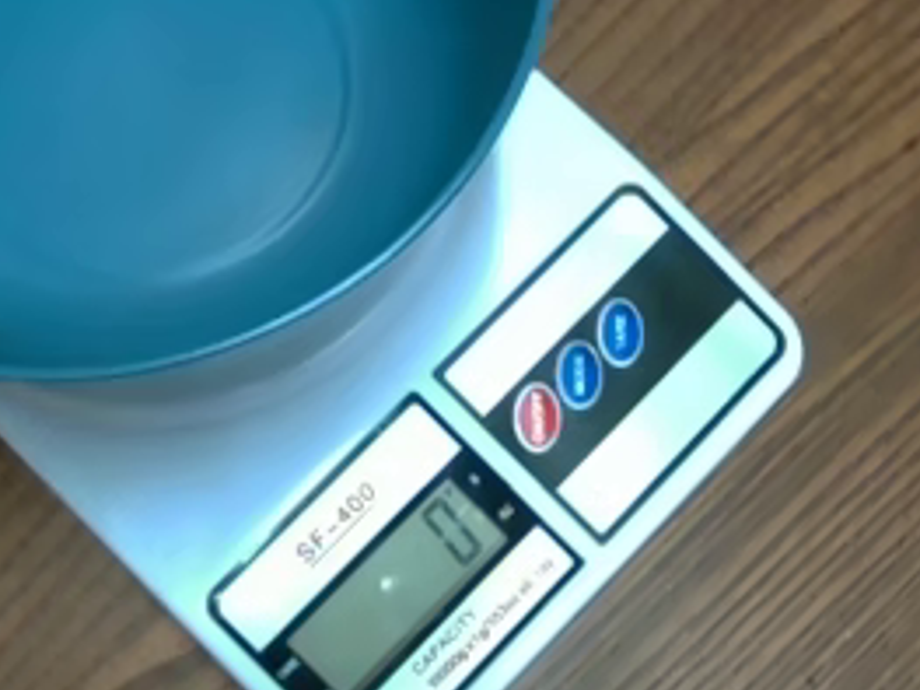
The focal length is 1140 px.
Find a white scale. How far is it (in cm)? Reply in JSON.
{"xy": [379, 485], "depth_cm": 25.7}
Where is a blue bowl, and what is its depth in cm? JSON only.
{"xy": [61, 75], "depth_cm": 25.6}
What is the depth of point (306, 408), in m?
0.26
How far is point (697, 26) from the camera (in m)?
0.30
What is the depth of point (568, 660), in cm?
27.2
